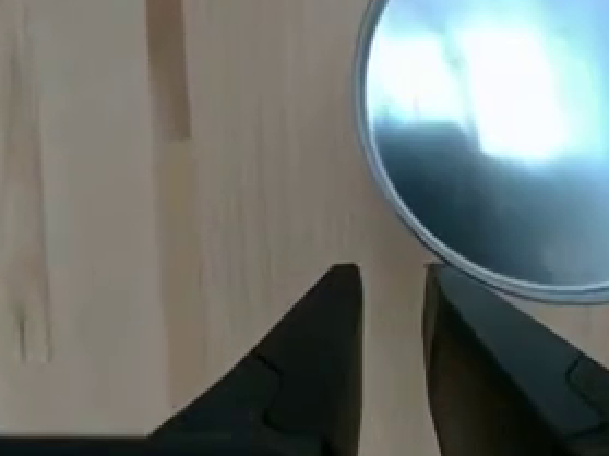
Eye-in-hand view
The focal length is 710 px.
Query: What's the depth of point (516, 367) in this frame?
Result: 73 mm
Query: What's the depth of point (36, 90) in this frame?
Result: 264 mm
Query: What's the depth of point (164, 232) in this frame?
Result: 262 mm
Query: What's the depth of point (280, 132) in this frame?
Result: 210 mm
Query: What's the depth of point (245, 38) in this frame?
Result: 210 mm
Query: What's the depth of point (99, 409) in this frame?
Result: 267 mm
